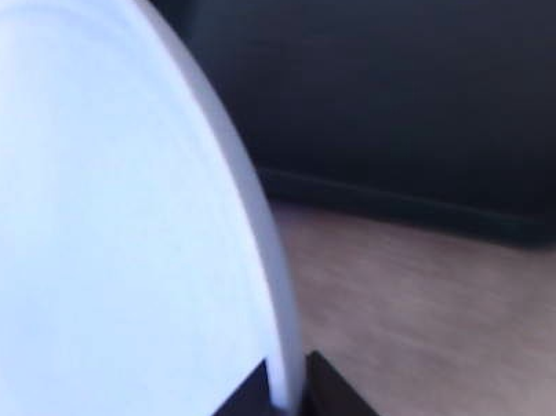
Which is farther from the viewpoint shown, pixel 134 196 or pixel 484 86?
pixel 484 86

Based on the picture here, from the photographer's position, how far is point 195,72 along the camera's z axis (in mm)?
102

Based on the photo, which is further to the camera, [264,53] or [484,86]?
[264,53]

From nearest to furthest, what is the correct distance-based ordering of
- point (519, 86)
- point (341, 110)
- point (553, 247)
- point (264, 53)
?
point (553, 247) → point (519, 86) → point (341, 110) → point (264, 53)

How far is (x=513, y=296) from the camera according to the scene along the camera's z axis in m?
0.240

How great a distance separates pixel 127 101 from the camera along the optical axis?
0.140 metres

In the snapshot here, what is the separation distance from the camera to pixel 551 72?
0.835ft

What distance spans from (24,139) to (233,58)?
0.568 ft

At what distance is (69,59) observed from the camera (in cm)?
14.9

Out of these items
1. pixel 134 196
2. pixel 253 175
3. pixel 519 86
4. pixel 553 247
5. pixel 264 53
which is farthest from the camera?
pixel 264 53

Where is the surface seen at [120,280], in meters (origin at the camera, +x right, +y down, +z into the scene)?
(-0.039, 0.018, 0.155)

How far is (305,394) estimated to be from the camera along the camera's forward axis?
102 mm

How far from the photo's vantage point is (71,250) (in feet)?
0.548

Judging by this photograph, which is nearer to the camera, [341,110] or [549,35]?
[549,35]

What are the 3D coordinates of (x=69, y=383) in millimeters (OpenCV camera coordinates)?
(-59, 50, 177)

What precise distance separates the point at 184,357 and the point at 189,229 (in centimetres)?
3.1

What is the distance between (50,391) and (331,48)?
0.657 ft

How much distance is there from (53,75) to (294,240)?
153 mm

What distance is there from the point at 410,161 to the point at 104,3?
0.167m

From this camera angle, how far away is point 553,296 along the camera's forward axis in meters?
0.234

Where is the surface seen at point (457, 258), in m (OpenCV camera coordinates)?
(0.074, 0.021, 0.253)

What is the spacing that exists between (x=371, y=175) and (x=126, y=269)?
14.9 centimetres

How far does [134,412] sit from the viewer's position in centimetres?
16.0
